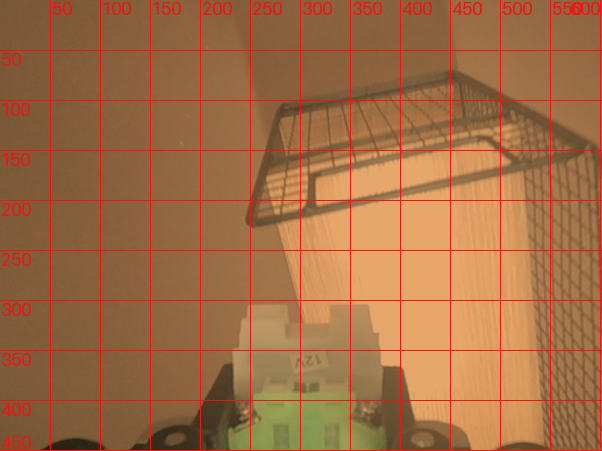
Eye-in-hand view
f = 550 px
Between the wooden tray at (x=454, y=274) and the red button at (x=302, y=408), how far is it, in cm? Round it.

23 centimetres

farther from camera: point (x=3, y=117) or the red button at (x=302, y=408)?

point (x=3, y=117)

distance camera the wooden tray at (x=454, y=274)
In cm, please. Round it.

35 centimetres

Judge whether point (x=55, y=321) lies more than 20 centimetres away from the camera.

yes

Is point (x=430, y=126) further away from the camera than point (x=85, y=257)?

no

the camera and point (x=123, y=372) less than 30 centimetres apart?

no

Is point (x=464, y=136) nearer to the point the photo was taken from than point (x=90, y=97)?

yes

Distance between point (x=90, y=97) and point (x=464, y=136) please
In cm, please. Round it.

33 centimetres

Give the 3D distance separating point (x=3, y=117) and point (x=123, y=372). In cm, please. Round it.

27 centimetres

